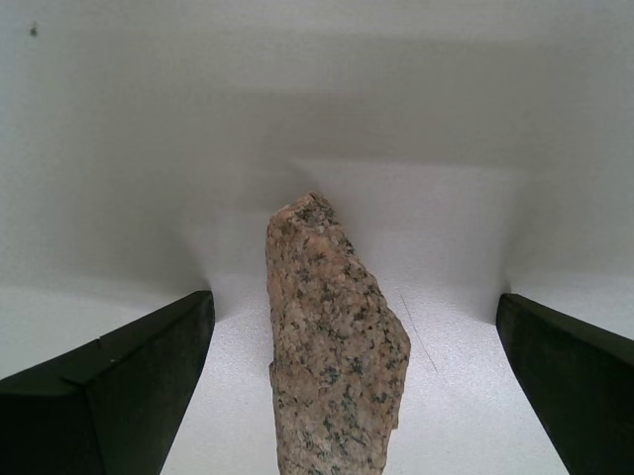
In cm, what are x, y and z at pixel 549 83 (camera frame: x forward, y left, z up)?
(9.4, -5.5, 3.8)

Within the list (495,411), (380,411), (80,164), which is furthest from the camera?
(495,411)

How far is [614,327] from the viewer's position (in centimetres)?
11.2

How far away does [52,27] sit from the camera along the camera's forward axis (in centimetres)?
9.0

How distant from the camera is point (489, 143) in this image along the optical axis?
98 millimetres

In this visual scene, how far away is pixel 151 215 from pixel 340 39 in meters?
0.065

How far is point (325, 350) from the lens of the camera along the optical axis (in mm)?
79

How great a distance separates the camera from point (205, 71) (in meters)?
0.093

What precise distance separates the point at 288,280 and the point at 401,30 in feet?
0.210

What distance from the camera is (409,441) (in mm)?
123

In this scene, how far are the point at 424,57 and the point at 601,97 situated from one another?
1.78 inches

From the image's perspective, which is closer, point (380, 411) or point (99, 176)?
point (380, 411)

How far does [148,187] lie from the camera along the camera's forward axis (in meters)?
0.101

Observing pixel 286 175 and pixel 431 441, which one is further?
pixel 431 441

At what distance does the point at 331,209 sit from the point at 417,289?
36 mm

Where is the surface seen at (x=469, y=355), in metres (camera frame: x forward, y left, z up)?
(0.115, -0.043, -0.034)

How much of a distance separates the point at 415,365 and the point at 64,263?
10.4 centimetres

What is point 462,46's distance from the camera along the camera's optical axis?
0.092m

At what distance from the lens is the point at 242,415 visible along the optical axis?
0.119 metres

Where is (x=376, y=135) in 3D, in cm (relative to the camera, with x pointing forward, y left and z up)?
(9.7, -1.3, 2.6)

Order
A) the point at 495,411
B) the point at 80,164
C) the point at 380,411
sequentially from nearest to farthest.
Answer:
the point at 380,411 → the point at 80,164 → the point at 495,411

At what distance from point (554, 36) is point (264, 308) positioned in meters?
0.100

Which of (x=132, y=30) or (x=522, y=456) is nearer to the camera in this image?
(x=132, y=30)
